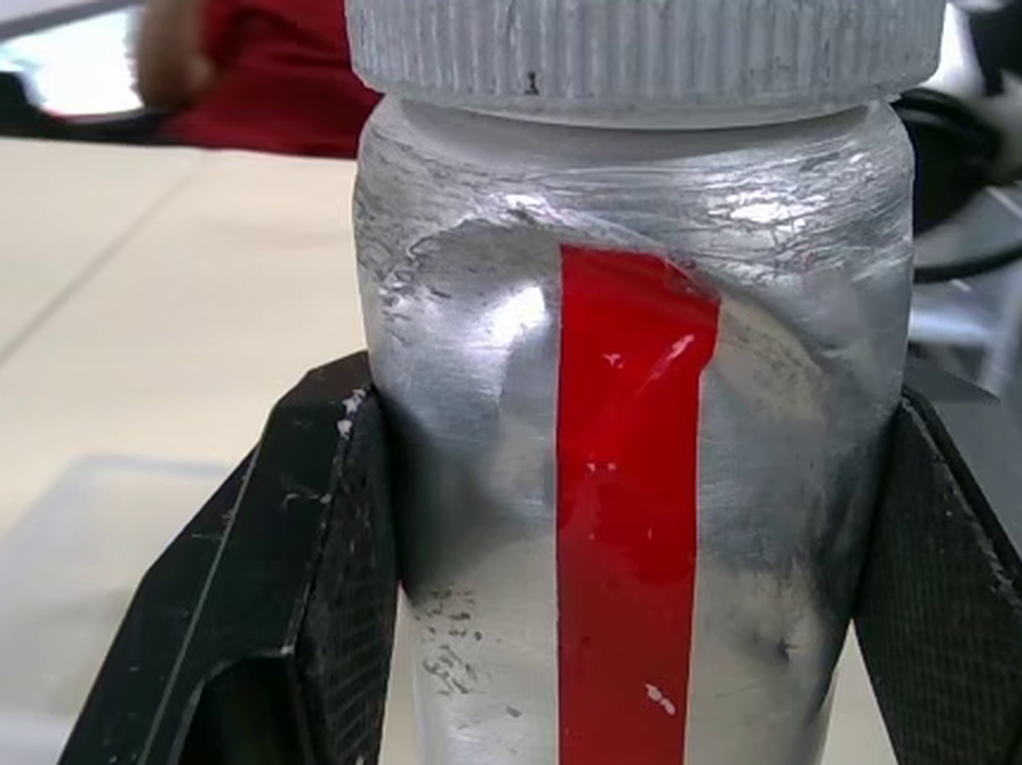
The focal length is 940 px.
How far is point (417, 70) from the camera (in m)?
0.069
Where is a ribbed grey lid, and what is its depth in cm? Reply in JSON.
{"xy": [645, 22], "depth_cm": 6.1}
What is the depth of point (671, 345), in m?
0.069
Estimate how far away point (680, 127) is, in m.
0.065
